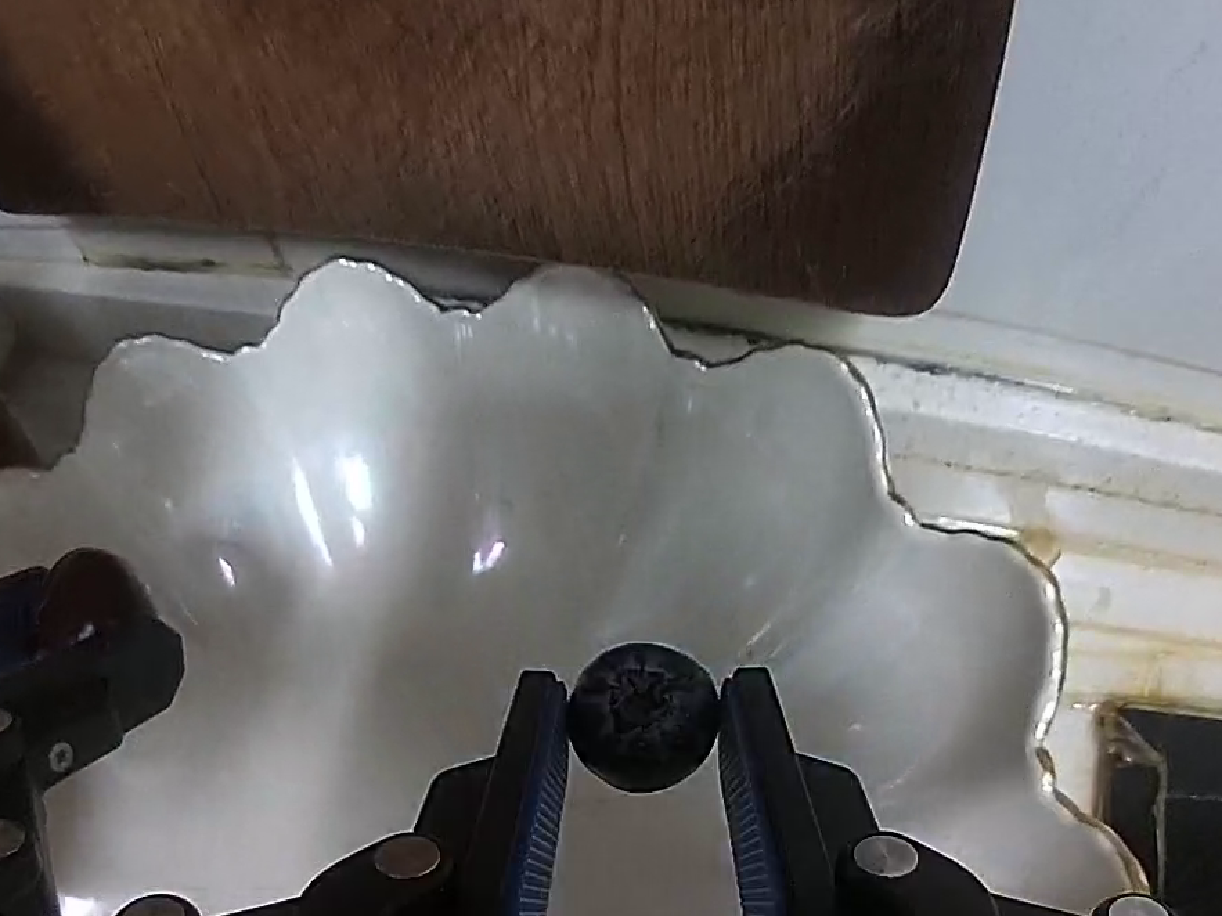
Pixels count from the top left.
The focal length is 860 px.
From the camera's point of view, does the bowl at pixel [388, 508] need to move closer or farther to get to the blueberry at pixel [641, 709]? Closer
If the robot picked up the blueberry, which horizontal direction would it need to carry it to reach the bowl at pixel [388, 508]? Left
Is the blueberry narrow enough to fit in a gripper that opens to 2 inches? Yes
